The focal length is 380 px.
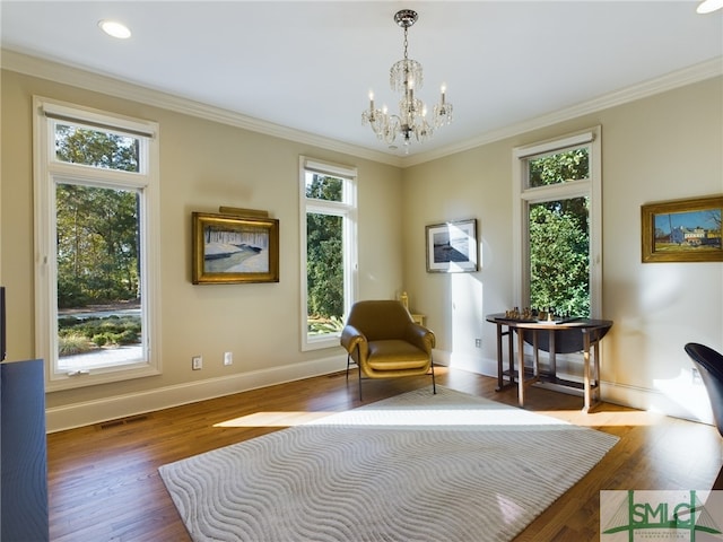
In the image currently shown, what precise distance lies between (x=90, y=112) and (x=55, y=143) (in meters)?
0.36

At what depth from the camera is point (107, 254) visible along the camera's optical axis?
317 cm

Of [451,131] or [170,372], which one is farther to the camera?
[451,131]

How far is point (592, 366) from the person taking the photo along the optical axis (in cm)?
353

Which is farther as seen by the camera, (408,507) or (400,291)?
(400,291)

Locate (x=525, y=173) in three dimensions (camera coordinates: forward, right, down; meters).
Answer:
(4.09, 1.78, -1.06)

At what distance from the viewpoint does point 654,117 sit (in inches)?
125

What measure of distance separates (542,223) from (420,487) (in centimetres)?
302

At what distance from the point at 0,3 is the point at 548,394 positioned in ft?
16.2

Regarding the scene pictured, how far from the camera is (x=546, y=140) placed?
151 inches

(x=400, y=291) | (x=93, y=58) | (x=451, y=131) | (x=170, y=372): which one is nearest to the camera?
(x=93, y=58)

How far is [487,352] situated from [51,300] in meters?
4.13

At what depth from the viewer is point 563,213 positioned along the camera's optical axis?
12.6 ft

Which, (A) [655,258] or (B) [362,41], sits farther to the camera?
(A) [655,258]

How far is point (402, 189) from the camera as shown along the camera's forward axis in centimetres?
534

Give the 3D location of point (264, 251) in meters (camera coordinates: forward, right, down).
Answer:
(3.95, -1.01, -0.21)

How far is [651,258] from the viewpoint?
316 cm

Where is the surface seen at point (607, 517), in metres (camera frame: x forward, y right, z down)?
(1.82, 1.18, 1.19)

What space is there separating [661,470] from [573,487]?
623 mm

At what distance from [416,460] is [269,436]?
1.07 m

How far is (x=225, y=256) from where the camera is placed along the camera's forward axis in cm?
367

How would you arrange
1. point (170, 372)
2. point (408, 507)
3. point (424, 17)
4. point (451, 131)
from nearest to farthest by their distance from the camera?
point (408, 507)
point (424, 17)
point (170, 372)
point (451, 131)

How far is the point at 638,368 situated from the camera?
3.26 metres
